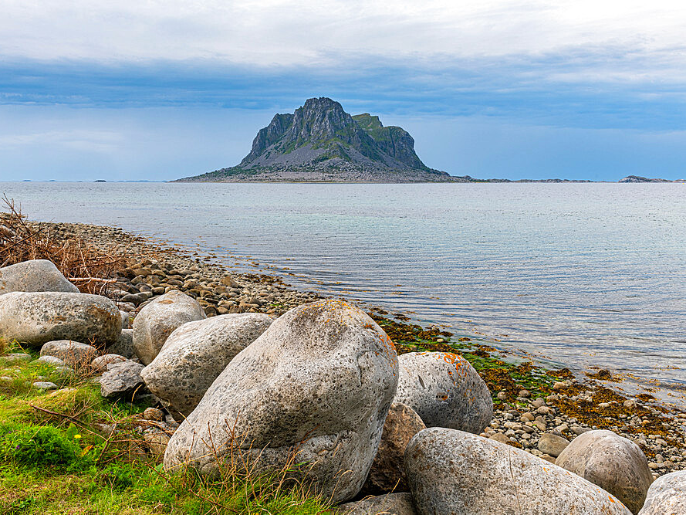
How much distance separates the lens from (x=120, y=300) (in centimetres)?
1302

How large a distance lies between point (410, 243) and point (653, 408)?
24741 mm

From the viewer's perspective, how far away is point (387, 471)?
5610mm

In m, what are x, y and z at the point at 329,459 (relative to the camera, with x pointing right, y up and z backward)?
(-0.13, -1.82, -4.60)

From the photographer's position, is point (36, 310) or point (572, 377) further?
point (572, 377)

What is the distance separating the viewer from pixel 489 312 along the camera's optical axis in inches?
690

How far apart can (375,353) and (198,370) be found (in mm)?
2405

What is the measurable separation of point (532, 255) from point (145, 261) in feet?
70.7

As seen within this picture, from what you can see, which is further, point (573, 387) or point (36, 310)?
point (573, 387)

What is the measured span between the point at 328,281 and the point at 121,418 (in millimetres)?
16591

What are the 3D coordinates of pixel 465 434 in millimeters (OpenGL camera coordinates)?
(1281, -1848, -5362)

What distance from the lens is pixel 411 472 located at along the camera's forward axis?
5.22 meters

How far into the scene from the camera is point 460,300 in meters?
19.1

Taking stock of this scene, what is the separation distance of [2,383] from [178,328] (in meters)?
2.25

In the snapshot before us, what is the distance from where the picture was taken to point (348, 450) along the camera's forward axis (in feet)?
15.4

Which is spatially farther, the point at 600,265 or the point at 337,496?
the point at 600,265

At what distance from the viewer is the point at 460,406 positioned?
7351 millimetres

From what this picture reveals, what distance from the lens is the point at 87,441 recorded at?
5.03 meters

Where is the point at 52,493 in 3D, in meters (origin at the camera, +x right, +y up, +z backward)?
(-2.37, -1.93, -4.12)

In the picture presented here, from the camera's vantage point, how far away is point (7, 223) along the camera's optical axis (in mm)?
13144

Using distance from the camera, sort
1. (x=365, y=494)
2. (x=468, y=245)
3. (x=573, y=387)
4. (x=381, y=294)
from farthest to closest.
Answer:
(x=468, y=245) → (x=381, y=294) → (x=573, y=387) → (x=365, y=494)

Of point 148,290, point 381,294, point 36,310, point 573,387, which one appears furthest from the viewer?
point 381,294

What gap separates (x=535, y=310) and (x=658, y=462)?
30.8 feet
